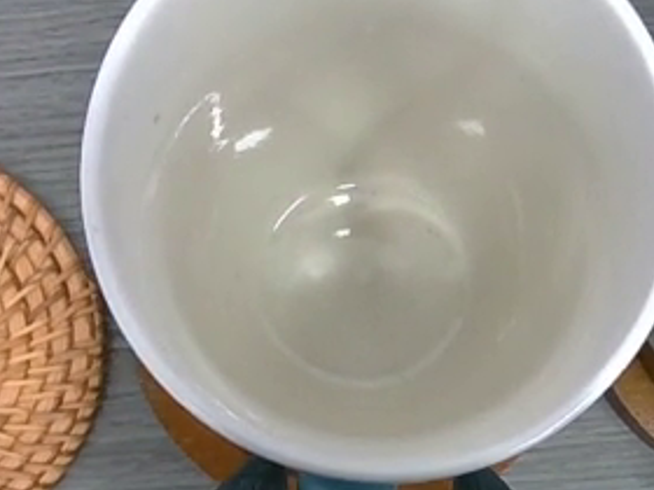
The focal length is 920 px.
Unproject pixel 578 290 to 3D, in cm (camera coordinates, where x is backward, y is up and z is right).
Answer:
(-14.0, -0.7, 3.9)

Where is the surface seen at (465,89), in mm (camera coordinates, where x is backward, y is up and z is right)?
(-153, 25, 23)

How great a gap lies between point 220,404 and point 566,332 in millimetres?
54

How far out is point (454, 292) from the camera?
0.182m

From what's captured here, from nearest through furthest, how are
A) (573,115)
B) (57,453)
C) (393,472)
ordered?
(393,472) → (573,115) → (57,453)

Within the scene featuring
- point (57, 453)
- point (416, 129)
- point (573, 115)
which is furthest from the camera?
point (57, 453)

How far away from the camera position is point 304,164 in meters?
0.173

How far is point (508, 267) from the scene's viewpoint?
0.166 m

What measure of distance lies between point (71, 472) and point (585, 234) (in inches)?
5.73

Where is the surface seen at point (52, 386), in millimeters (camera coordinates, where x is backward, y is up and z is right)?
(-224, -35, -67)

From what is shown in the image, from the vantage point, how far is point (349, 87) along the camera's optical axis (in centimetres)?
15.8

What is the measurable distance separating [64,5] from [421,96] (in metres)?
0.128

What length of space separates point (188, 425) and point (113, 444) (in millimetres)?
23

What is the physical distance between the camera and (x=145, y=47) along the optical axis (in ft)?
0.414

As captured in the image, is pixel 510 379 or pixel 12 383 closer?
pixel 510 379

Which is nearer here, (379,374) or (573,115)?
(573,115)

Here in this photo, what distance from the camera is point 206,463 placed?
0.708 ft

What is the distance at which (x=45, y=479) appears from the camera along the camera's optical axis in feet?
0.723

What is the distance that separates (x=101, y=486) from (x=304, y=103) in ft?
0.387

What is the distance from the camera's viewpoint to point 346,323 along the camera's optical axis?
18.6cm

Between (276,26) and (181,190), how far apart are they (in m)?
0.028

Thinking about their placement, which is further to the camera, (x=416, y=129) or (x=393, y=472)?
(x=416, y=129)

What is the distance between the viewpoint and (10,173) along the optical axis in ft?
0.789
